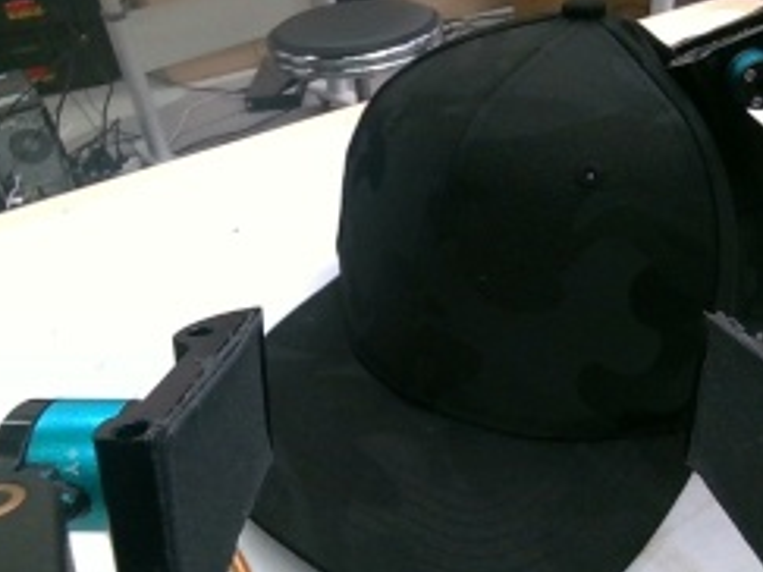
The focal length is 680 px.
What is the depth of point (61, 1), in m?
2.289
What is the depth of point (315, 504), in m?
0.231
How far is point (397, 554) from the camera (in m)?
0.215
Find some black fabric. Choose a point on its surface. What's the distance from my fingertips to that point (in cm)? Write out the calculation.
Where the fingertips would meet: at (472, 369), depth ~ 11.4 cm
Black fabric: at (481, 369), depth ~ 24.4 cm
Forward = object depth - fingertip depth = 24.4 - 11.4 = 13.0 cm
Right of the fingertips ~ 1.4 cm
Down from the fingertips ~ 0.9 cm
Total distance = sqrt(forward**2 + right**2 + down**2) = sqrt(13.0**2 + 1.4**2 + 0.9**2) = 13.1 cm
